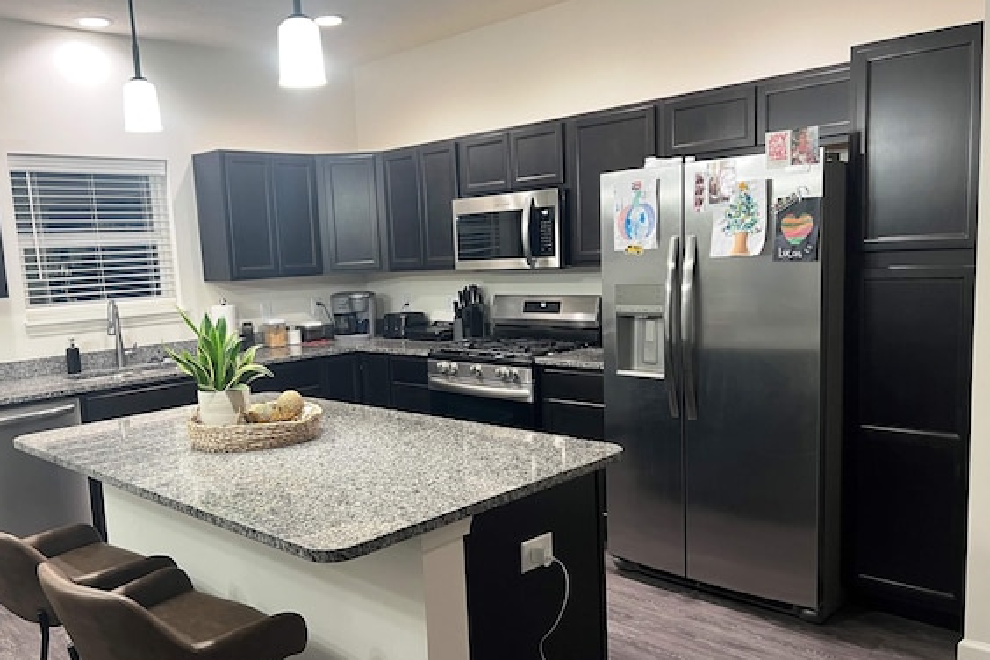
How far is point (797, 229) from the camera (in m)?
3.002
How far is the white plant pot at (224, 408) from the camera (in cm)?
262.9
